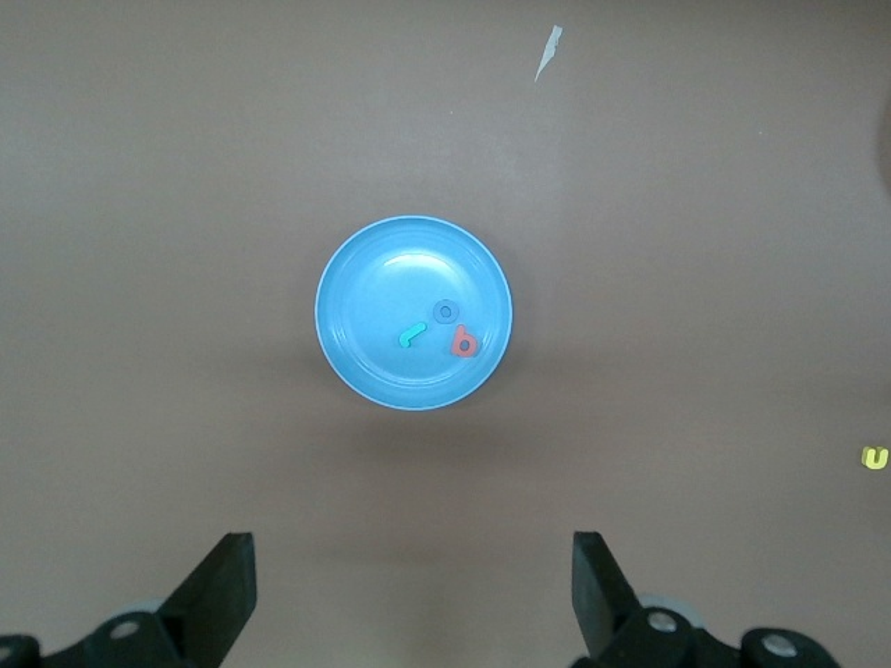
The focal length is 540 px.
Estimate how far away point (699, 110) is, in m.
0.54
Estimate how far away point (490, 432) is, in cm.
58.9
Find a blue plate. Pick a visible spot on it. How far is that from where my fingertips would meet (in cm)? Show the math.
Where the fingertips would meet: pixel (415, 543), depth ≈ 16.4 cm
Blue plate: pixel (412, 298), depth ≈ 55.8 cm
Forward = object depth − fingertip depth = 55.8 − 16.4 = 39.4 cm
Right of the fingertips ≈ -2.8 cm
Down from the fingertips ≈ -10.5 cm
Distance = √(forward² + right² + down²) = √(39.4² + (-2.8)² + (-10.5)²) = 40.9 cm
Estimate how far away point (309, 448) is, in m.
0.59
